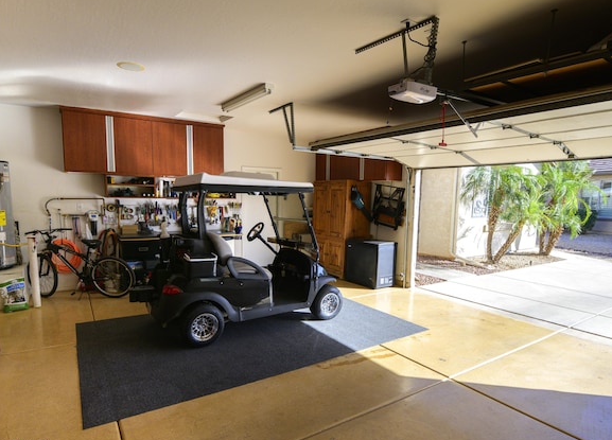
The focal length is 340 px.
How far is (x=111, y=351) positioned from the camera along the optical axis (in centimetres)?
362

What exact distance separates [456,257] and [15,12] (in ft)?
31.1

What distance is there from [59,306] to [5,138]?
2.71 m

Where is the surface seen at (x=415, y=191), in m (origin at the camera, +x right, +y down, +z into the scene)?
(2.02, -0.53, 6.38)

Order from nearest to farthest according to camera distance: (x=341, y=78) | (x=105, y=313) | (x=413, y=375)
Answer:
(x=413, y=375) → (x=341, y=78) → (x=105, y=313)

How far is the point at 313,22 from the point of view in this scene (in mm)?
2666

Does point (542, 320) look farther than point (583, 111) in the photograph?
Yes

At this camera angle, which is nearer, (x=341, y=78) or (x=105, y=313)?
(x=341, y=78)

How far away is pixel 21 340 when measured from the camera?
3.81m

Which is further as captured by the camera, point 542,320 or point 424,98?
point 542,320

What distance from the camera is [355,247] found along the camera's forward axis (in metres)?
6.71

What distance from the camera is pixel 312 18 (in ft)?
8.54

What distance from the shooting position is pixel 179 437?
236cm

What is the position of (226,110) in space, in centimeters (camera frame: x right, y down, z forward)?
(-121, -165, 524)

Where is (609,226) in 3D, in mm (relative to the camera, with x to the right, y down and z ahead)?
(12997, 276, 14823)

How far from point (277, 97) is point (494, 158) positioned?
10.8 ft

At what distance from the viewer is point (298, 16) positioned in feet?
8.46

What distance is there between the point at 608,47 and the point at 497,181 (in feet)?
23.6

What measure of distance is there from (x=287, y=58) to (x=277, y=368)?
3.02 meters

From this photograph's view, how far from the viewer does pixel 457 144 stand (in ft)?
14.7

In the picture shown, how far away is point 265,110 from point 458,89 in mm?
2780

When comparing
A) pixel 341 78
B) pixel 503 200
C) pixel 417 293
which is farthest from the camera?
pixel 503 200

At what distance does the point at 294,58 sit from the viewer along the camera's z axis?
3.37 metres
